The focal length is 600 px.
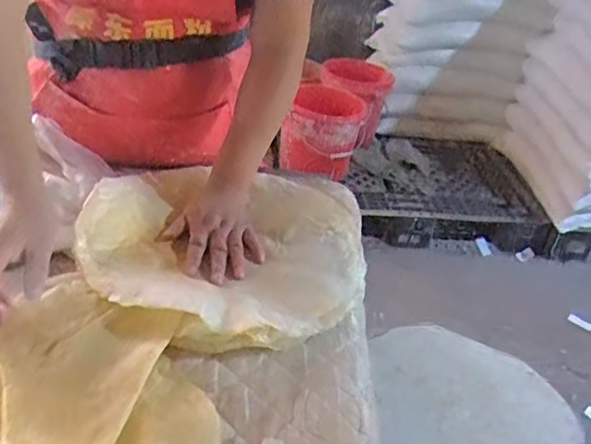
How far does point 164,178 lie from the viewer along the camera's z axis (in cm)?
85.8

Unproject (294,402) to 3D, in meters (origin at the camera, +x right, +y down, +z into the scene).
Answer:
(-0.001, 0.183, 0.604)

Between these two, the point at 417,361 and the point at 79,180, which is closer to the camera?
the point at 79,180

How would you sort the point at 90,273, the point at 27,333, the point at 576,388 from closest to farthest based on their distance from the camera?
1. the point at 27,333
2. the point at 90,273
3. the point at 576,388

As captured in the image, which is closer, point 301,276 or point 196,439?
point 196,439

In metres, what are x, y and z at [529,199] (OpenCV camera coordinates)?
(0.844, -0.081, 2.146)

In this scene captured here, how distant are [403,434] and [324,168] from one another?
1.21 m

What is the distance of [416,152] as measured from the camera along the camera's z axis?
2247mm

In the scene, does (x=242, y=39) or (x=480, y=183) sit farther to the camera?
(x=480, y=183)

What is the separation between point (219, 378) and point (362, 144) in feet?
5.24

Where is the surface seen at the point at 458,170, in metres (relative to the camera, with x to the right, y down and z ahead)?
(0.617, -0.195, 2.262)

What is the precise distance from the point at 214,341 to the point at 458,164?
1.84 m

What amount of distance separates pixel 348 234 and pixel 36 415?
0.45 meters

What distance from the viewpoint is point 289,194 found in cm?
85.2

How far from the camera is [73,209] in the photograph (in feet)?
2.50

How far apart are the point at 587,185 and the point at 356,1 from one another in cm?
105.2

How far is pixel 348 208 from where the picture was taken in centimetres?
91.1

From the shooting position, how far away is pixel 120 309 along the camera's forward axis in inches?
24.51

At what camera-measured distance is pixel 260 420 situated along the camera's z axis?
22.79 inches

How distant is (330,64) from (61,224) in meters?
1.51

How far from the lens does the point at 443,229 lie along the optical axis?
6.812 ft

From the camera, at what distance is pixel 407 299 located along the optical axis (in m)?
1.89

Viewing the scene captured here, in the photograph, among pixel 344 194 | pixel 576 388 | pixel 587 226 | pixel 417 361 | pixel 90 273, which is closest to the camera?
pixel 90 273
